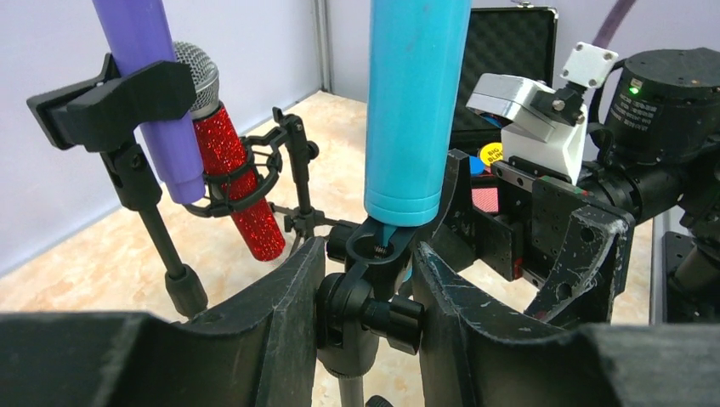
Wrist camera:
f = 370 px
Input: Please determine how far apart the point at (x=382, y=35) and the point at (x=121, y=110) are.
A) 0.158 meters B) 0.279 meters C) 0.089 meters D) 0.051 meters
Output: A
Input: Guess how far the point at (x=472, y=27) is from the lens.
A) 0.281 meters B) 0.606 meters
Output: B
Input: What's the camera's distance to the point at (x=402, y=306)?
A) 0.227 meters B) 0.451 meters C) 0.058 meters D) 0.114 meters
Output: D
